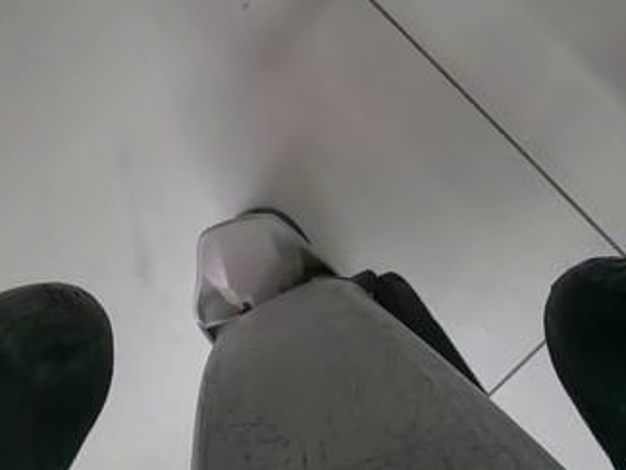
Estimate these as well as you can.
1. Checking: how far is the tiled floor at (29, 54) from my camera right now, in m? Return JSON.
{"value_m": 0.592}
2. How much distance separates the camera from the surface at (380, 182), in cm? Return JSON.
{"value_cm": 61.4}
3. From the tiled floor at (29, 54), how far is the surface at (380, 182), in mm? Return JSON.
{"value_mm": 288}
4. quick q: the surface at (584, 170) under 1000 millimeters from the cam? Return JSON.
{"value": true}
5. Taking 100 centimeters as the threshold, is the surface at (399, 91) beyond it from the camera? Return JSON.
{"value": false}
